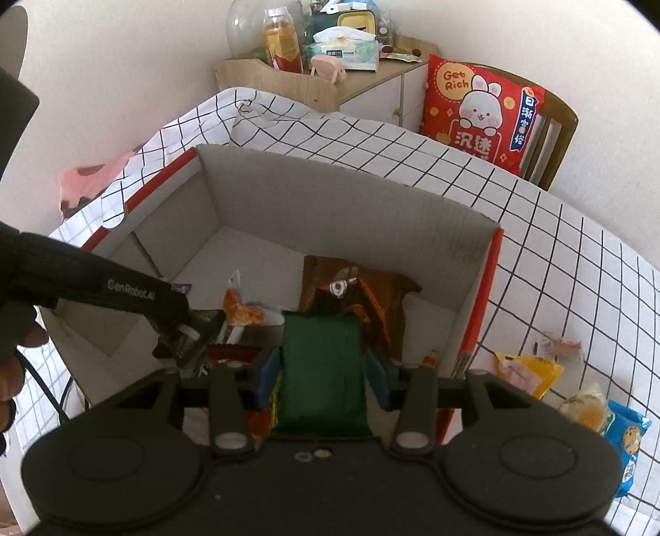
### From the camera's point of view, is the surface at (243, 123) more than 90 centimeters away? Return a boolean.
false

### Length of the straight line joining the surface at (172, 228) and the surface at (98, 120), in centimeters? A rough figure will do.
about 42 centimeters

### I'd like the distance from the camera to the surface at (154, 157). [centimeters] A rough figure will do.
about 42 centimeters

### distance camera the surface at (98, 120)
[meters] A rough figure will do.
about 0.42 meters

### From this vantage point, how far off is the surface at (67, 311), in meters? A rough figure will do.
about 0.18 meters

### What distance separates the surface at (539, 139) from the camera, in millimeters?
about 675 millimeters

